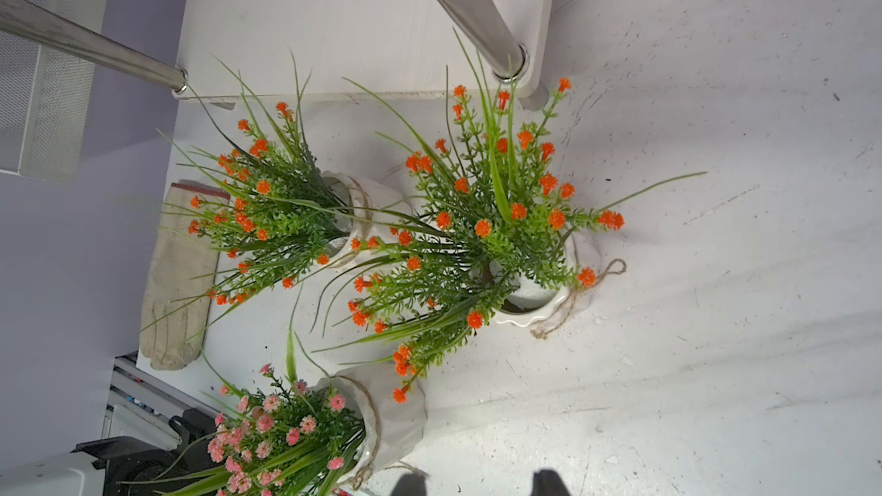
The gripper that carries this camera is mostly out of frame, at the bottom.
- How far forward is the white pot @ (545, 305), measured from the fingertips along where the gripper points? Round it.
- 18 centimetres
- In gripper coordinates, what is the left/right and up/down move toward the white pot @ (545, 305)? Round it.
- 5 centimetres to the right, 7 centimetres down
